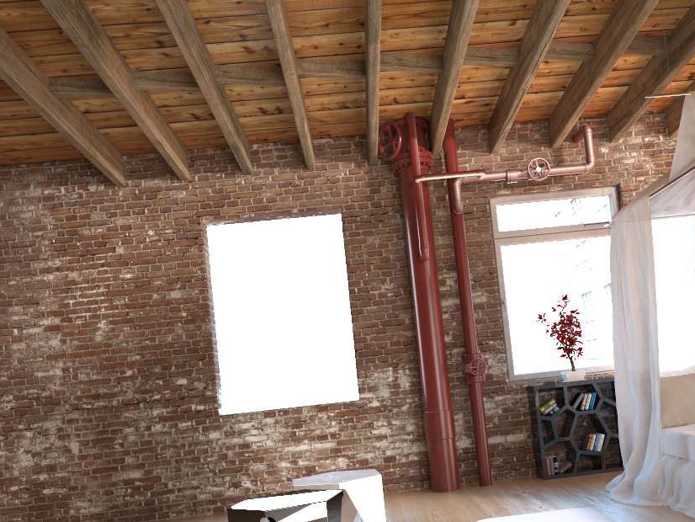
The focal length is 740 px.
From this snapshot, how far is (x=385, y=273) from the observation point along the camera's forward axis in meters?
7.01

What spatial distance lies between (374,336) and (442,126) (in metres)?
1.98

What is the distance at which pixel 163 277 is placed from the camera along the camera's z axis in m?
7.06

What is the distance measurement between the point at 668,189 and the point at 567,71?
1438mm

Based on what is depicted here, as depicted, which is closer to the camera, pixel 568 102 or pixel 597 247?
pixel 568 102

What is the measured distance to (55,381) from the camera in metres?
6.93

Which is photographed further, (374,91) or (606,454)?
(606,454)

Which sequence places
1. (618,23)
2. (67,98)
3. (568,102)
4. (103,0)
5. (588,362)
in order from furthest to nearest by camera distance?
(588,362) > (568,102) > (67,98) > (618,23) > (103,0)

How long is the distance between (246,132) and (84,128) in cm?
135

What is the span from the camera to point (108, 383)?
6.91 meters

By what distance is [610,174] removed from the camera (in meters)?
7.10

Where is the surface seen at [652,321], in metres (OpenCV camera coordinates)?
(2.08, 0.40, 4.90)

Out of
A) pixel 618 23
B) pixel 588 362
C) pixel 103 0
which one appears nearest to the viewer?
pixel 103 0

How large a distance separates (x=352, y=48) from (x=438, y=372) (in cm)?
281

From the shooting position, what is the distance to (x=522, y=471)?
667 cm

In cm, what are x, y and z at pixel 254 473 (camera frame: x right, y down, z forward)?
(-85, 194, 674)

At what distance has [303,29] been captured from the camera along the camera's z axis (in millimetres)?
5266

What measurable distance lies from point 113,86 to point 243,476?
351 cm

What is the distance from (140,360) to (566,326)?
12.8 ft

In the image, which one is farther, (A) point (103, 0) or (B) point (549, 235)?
(B) point (549, 235)

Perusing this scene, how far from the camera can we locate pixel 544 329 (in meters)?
6.97

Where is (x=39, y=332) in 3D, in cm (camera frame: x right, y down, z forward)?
(-279, 66, 700)

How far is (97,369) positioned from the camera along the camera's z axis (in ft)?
22.7
